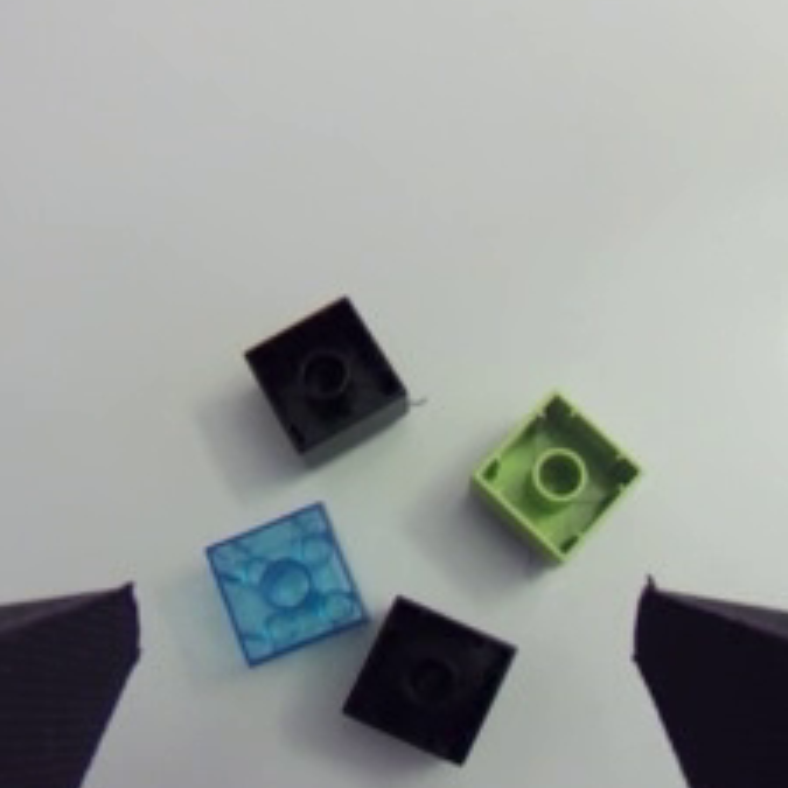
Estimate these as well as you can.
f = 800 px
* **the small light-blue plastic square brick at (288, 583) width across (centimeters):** 3.2
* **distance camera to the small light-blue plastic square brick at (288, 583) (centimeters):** 18.8
